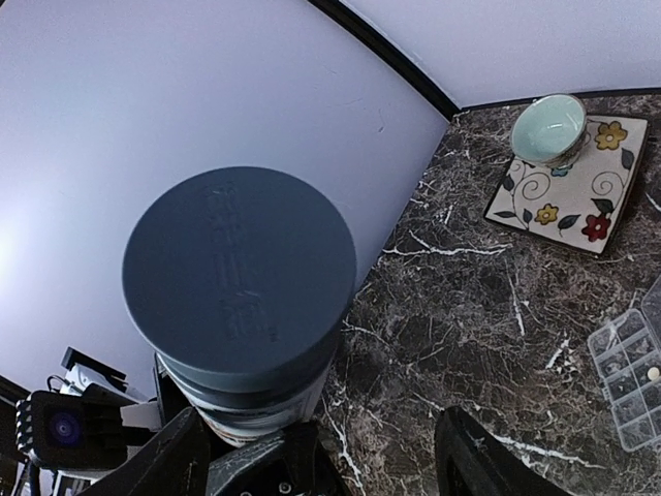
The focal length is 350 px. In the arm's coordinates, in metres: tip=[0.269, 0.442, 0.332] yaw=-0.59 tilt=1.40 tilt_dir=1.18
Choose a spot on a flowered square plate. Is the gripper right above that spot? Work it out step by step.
Flowered square plate: pixel (572, 206)
Spot straight below the gripper: (322, 428)
Offset right in the image: about 0.128 m
Offset up in the image: about 0.278 m
Image right, in the arm's axes = (cos(yaw), sin(yaw)) = (cos(-0.59), sin(-0.59)) = (0.831, -0.556)
Image up, in the arm's axes = (-sin(yaw), cos(yaw)) = (0.556, 0.831)
Move = offset right * image right + offset up * image up = 0.128 * (0.831, -0.556) + 0.278 * (0.556, 0.831) = (0.261, 0.160) m
Goal = tip + move = (0.269, 0.442) + (0.261, 0.160) = (0.530, 0.602) m
Length of the move = sqrt(0.261^2 + 0.160^2) = 0.306 m
Lined up (within 0.02 m)? 0.306 >= 0.02, so no
